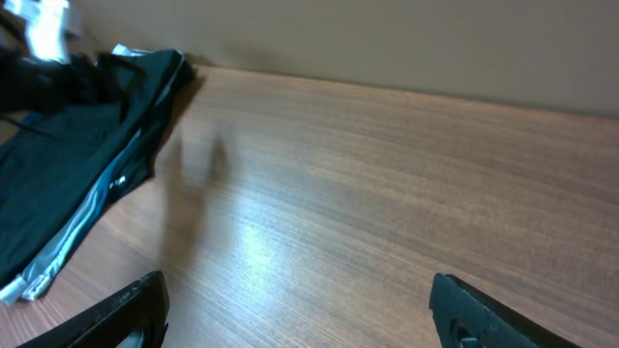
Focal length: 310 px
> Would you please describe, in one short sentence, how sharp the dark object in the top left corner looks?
The dark object in the top left corner looks blurry.
> What's the difference between how far the surface at 191,56 is and how far the surface at 304,122 is from the camera? A rough figure will do.
180mm
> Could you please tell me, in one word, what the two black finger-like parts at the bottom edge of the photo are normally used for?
Gripping
> What distance is the spot at 87,126 from the camera at? A rough figure will do.
582mm
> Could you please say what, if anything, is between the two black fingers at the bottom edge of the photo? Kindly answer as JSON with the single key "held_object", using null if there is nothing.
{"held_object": null}
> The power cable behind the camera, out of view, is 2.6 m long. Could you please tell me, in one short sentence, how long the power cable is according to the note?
The power cable is 2.6 m long.
> Give an estimate of the distance between the spot at 87,126 and the surface at 304,122. A rough figure will do.
414mm
